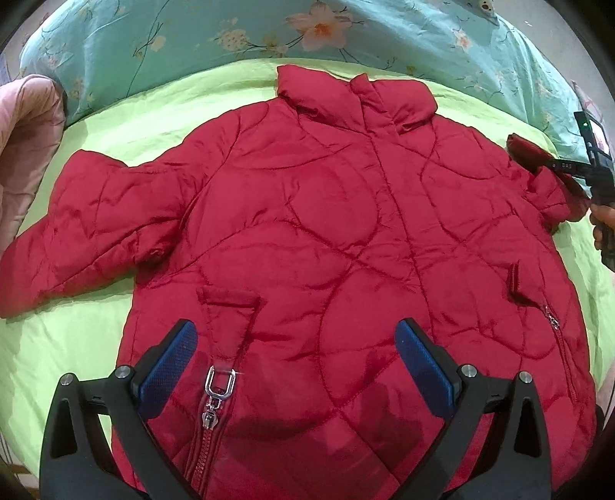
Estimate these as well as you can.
range to the spot at (x=322, y=372):
13.3 centimetres
depth reading for the spot at (x=183, y=163):
20.7 centimetres
camera range to the spot at (x=128, y=152):
26.8 centimetres
